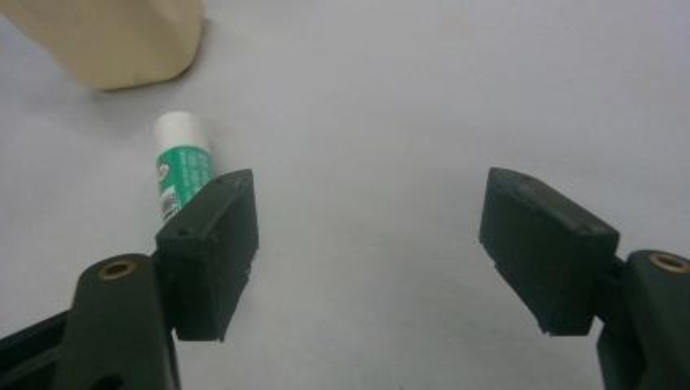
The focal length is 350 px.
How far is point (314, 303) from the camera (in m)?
0.142
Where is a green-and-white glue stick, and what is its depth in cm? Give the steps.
Location: (181, 166)
Edges: (156, 168), (212, 161)
Size in pixels = √((212 − 156)² + (168 − 161)²) = 56 px
Actual size ≈ 2.5 cm
Depth = focal length × actual size / size in pixels = 350 × 2.5 / 56 = 15.6 cm
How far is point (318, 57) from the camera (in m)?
0.218
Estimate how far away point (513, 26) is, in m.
0.205
